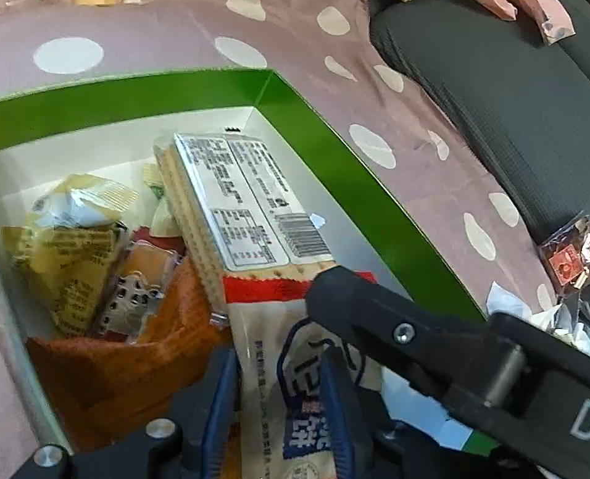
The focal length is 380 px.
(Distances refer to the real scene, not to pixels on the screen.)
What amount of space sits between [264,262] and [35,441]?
0.130 metres

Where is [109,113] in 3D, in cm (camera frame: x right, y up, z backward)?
(-10.3, 7.3, -18.7)

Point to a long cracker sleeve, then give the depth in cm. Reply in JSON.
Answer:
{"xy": [245, 199], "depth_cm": 16.5}

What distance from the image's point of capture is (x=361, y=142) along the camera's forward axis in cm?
41.3

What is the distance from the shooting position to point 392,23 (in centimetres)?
66.4

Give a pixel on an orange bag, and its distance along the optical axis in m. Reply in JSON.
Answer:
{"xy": [115, 378], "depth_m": 0.107}

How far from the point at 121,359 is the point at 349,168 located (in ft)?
0.564

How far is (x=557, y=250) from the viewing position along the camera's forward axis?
0.503 meters

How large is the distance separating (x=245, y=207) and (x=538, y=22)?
74.1 centimetres

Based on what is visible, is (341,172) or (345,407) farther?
(341,172)

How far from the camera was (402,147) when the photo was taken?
0.462 meters

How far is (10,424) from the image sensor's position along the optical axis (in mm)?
116

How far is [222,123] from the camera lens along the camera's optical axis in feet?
0.859

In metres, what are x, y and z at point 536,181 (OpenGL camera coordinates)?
(0.428, 0.110, -0.569)

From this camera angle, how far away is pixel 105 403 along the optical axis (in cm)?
10.7

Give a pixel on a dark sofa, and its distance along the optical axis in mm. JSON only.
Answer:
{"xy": [529, 94], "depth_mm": 571}

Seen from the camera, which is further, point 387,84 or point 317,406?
point 387,84

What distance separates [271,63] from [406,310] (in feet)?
1.331

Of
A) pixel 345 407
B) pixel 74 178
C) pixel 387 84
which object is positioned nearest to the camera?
pixel 345 407

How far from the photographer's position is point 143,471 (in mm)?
58

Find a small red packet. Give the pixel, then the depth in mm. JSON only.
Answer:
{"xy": [576, 254], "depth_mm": 485}
